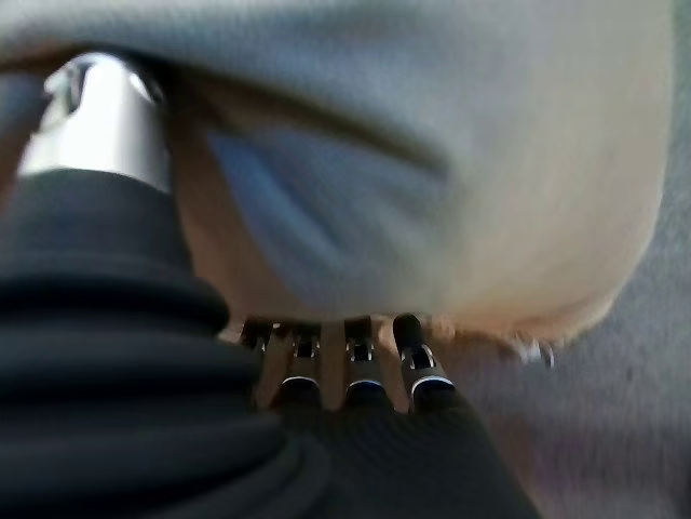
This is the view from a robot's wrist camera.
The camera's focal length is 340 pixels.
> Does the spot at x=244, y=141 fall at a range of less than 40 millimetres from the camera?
no
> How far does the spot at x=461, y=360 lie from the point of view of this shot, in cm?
roughly 28.4 centimetres
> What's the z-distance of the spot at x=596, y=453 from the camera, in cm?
roughly 24.2 centimetres
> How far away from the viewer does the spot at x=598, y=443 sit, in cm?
roughly 24.3 centimetres
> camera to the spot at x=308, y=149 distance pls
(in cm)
roughly 9.6 centimetres
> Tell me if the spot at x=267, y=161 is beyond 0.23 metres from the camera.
no
